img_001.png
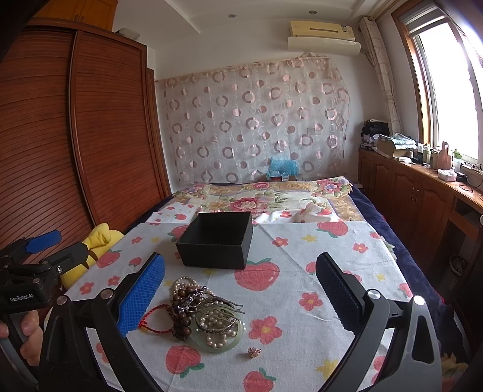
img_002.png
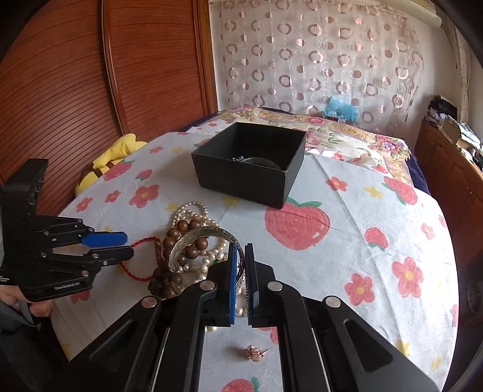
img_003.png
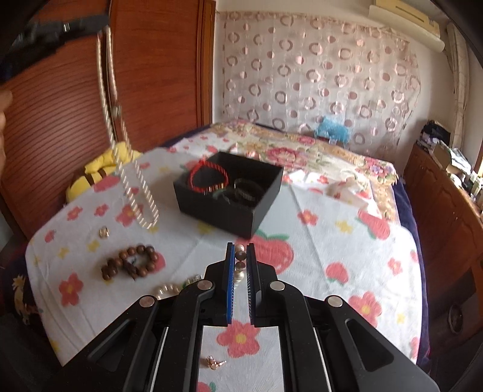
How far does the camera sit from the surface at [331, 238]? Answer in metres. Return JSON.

{"value_m": 0.25}

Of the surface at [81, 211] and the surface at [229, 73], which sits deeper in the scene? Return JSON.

{"value": "surface at [229, 73]"}

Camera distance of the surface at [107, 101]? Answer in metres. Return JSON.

{"value_m": 0.64}

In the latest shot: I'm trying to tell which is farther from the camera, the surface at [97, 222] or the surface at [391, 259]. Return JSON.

{"value": "surface at [97, 222]"}

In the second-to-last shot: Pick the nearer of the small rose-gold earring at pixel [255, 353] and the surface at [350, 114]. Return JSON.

{"value": "small rose-gold earring at pixel [255, 353]"}

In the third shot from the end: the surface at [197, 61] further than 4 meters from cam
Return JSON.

{"value": false}

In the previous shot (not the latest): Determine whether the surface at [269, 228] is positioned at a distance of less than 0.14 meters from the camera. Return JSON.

{"value": false}

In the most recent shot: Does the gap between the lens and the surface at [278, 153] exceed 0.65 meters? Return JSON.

{"value": true}

